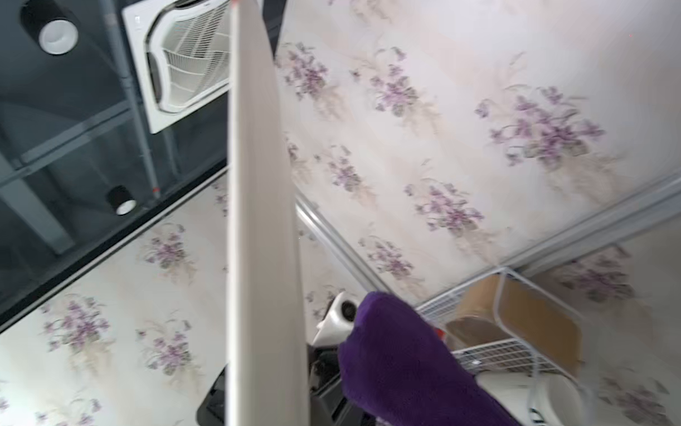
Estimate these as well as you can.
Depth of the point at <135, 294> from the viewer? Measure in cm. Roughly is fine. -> 76 centimetres.
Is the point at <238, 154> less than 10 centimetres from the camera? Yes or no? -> Yes.
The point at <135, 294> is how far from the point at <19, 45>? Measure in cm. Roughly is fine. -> 234 centimetres.
